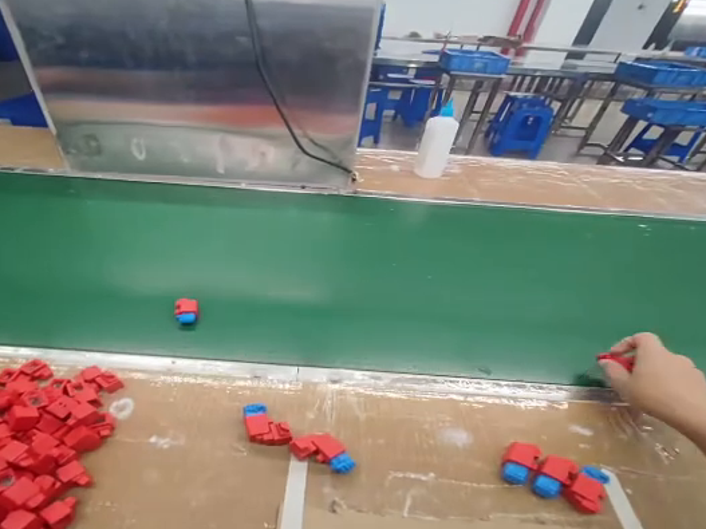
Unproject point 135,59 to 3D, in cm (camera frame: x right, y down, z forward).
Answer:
(-36.6, -44.3, 76.6)

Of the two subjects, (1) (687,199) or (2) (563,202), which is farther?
(1) (687,199)

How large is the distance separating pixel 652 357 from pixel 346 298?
24.25 inches

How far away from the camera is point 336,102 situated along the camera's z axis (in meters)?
0.856

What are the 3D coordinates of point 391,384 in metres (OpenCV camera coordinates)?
(0.042, 0.169, 0.443)

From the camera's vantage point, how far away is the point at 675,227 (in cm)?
102.5

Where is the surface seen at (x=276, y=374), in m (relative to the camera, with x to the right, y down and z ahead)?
(-0.081, 0.155, 0.431)

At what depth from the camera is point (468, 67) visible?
3.294 meters

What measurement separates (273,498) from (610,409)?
1.195 ft

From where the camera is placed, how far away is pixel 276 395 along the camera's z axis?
401 mm

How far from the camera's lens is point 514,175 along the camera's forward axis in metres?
1.204

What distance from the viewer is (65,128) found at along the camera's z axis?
0.841m

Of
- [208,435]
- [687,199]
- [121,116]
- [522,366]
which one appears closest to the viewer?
[208,435]

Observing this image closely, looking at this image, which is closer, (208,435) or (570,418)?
(208,435)

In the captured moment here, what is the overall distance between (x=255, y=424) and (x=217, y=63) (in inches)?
30.38

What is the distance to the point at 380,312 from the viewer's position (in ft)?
3.177

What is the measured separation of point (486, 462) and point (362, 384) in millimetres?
147

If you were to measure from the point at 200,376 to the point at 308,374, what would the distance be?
114 mm

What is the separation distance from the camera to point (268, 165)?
915 millimetres

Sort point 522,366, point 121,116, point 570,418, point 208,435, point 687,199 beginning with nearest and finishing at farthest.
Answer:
point 208,435, point 570,418, point 121,116, point 522,366, point 687,199

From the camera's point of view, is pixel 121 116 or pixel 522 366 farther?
pixel 522 366

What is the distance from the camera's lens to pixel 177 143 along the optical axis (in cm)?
88.8

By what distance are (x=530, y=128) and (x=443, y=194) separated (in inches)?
136.28
